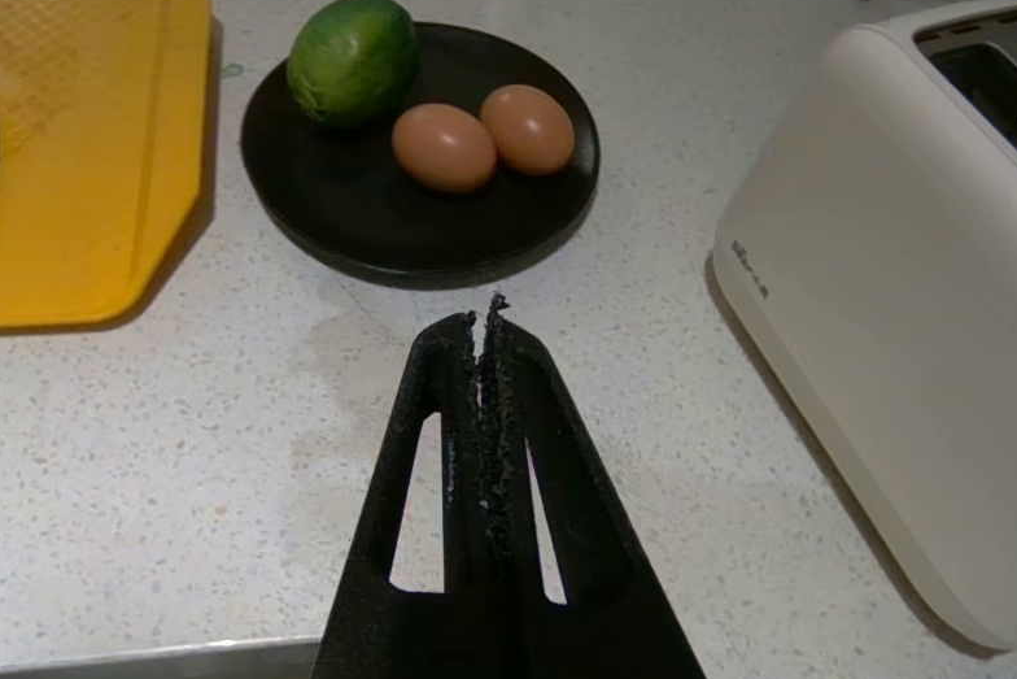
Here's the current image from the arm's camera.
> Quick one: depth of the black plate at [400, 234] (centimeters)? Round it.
45 cm
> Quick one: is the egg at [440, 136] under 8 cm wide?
yes
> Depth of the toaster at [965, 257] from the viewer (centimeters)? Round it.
29 cm
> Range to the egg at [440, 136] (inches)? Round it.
17 in
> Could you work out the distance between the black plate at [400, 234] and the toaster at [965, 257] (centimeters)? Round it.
26 cm
